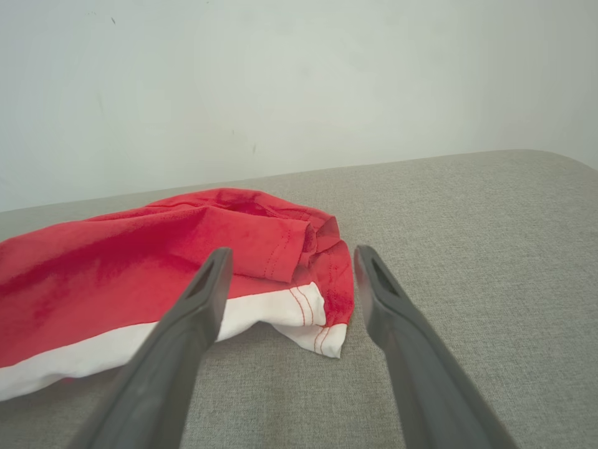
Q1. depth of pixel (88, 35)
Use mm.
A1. 549 millimetres

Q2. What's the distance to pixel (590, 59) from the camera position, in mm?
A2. 512 millimetres

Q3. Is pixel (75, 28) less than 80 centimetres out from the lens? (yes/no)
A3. Yes

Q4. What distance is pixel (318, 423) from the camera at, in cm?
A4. 16.0 centimetres

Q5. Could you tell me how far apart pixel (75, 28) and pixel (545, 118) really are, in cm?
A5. 87.3 centimetres

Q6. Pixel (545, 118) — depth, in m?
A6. 0.563 metres

